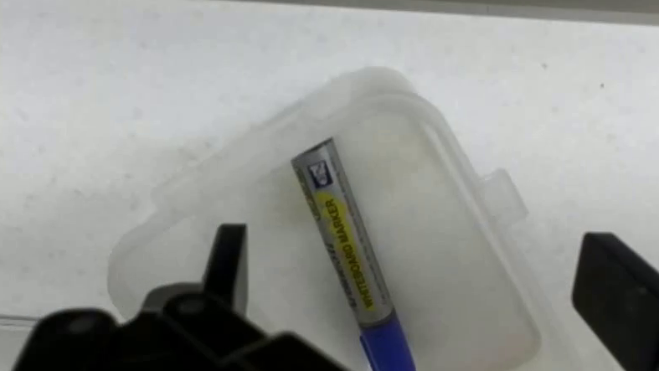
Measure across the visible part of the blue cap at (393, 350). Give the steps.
True size ≈ 1.8 cm
Endpoints: (369, 361), (407, 345)
Size in the image = √((407 - 369)² + (361 - 345)²) = 41 px
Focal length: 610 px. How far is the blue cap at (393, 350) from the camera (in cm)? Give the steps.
Depth = focal length × true size / size in the image = 610 × 1.8 / 41 = 26.8 cm
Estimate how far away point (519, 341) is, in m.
0.288
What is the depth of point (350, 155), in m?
0.258
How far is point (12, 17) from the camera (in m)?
0.245
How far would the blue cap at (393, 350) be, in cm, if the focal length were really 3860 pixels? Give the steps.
Depth = focal length × true size / size in the image = 3860 × 1.8 / 41 = 169.5 cm
